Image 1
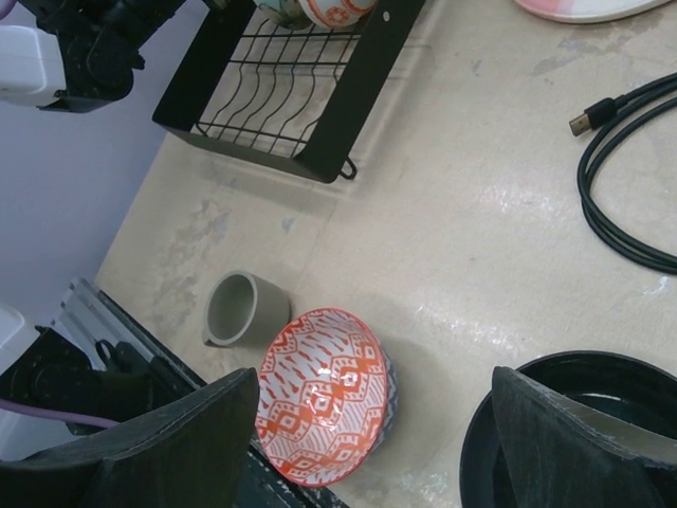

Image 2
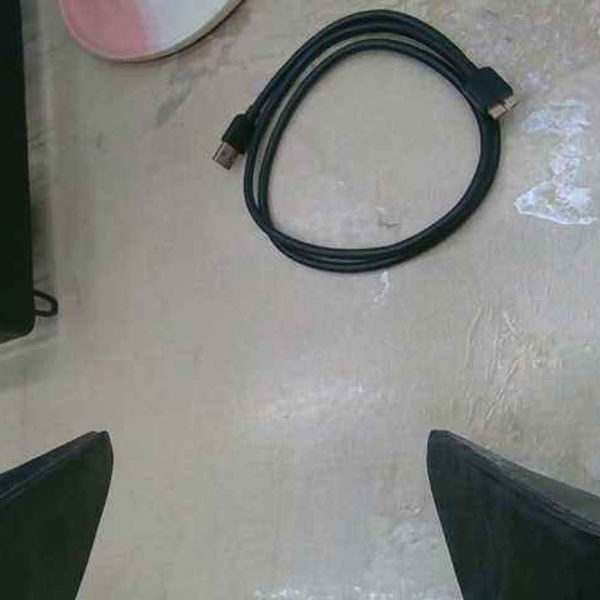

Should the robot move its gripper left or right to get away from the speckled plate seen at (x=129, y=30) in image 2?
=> right
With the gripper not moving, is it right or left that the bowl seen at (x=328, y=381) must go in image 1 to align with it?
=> right
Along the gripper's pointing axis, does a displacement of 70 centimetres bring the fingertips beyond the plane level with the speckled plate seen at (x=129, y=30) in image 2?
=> yep
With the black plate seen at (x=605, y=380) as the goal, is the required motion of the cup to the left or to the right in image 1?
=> right
